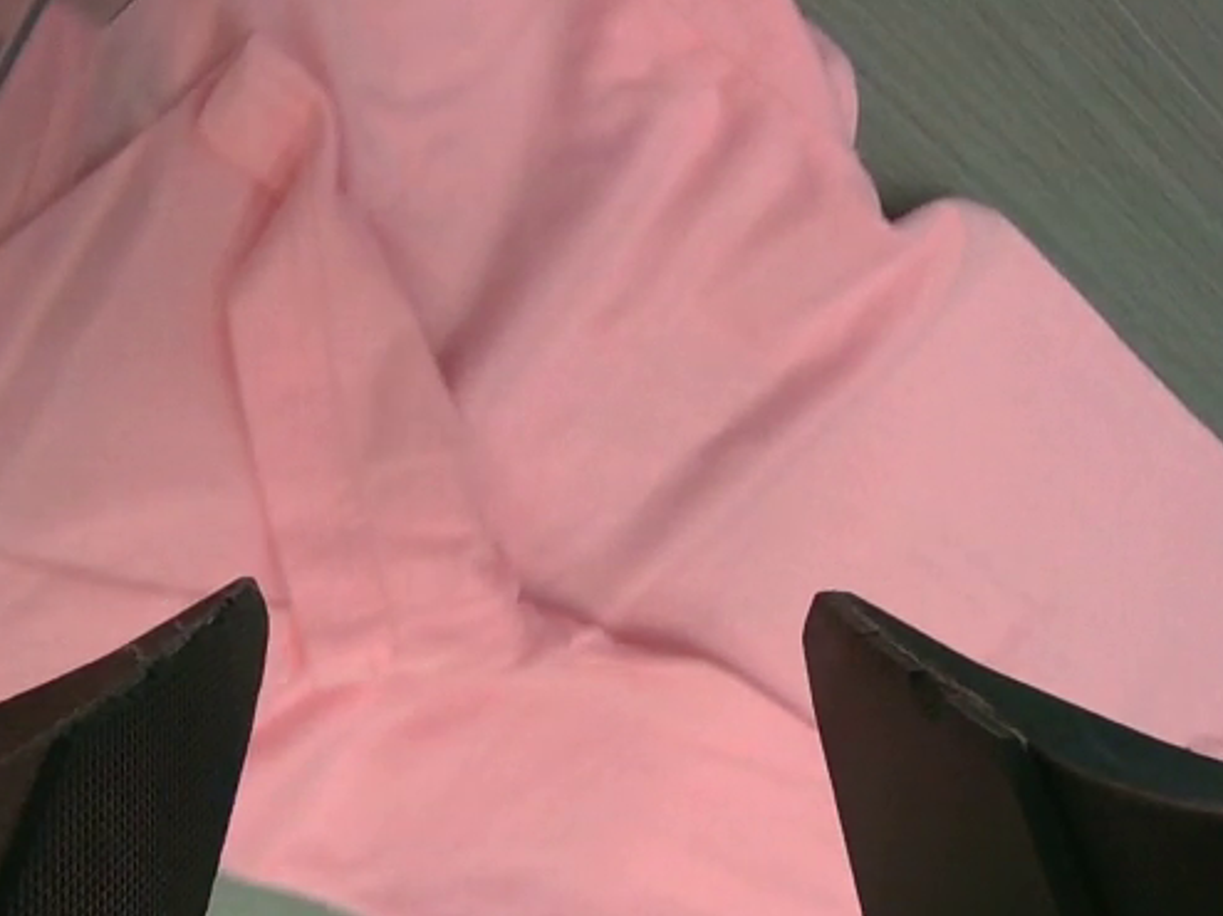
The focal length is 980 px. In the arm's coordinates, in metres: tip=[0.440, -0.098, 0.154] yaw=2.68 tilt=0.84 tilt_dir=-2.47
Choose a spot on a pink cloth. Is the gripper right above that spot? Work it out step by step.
Pink cloth: pixel (479, 305)
Going straight down, the gripper lands at: (338, 495)
Offset right in the picture ≈ 0.041 m
Offset up in the picture ≈ 0.053 m
Picture right, in the arm's axes = (cos(yaw), sin(yaw)) = (cos(2.68), sin(2.68)) = (-0.895, 0.445)
Picture up, in the arm's axes = (-sin(yaw), cos(yaw)) = (-0.445, -0.895)
Move = offset right · picture right + offset up · picture up = 0.041 · (-0.895, 0.445) + 0.053 · (-0.445, -0.895) = (-0.060, -0.029) m
Goal = tip + move = (0.440, -0.098) + (-0.060, -0.029) = (0.380, -0.127) m
Length of the move = √((-0.060)² + (-0.029)²) = 0.067 m
Lined up (within 0.02 m)? 0.067 ≥ 0.02, so no
